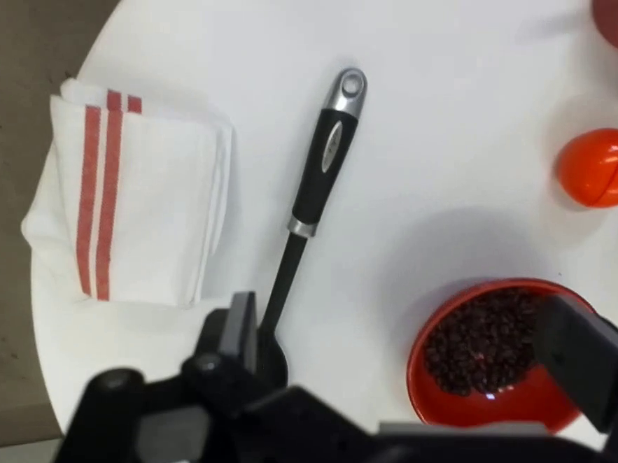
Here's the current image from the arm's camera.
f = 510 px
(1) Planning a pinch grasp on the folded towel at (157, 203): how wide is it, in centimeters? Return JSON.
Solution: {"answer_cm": 14.9}
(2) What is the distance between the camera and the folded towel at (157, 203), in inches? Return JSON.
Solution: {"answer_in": 14.4}
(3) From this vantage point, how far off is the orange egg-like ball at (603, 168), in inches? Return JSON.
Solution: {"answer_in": 14.3}
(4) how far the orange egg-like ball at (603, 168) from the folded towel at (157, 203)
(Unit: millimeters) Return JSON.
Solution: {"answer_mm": 318}
